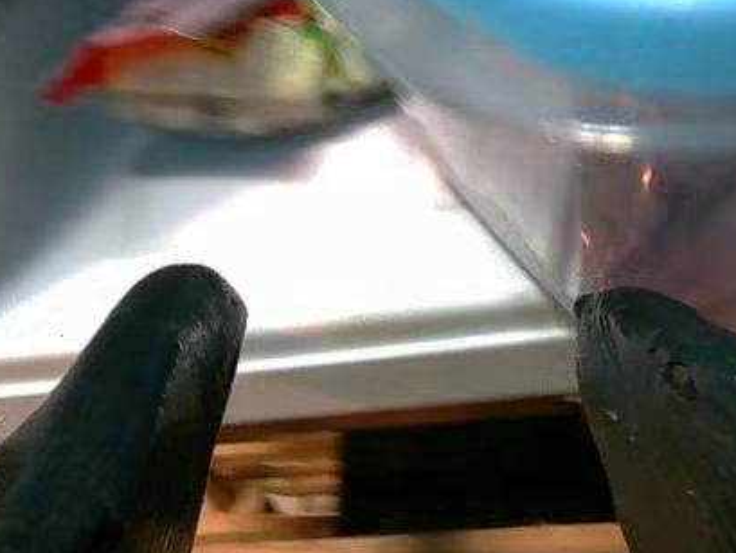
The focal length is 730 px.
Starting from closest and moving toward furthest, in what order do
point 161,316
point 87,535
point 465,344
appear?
1. point 87,535
2. point 161,316
3. point 465,344

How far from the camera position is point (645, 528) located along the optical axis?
0.08m

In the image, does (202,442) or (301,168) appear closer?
(202,442)

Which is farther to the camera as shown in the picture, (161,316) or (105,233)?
(105,233)

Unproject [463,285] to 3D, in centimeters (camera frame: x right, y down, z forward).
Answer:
(1.9, 0.2, 14.5)

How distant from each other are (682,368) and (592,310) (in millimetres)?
21

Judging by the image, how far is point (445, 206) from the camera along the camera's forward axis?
0.16 metres

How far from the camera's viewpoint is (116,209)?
0.20 meters

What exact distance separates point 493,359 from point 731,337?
76mm

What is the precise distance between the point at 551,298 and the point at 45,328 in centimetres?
11.7

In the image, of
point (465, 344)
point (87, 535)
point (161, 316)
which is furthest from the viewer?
point (465, 344)

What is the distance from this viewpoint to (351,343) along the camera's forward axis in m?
0.16

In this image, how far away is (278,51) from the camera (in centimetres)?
18.7

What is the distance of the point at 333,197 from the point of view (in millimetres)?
178

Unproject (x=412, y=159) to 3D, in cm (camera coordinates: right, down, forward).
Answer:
(1.1, -2.9, 17.9)

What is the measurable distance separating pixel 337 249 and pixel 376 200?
0.02m

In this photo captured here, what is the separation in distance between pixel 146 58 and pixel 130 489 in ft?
0.48

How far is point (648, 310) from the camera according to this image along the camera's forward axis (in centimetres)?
8.4

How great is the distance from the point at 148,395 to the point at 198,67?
0.448 ft

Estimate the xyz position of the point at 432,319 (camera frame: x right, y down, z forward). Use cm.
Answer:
(1.3, 0.9, 14.9)

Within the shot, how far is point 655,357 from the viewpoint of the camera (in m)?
0.08

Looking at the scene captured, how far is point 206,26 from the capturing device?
18.0 cm
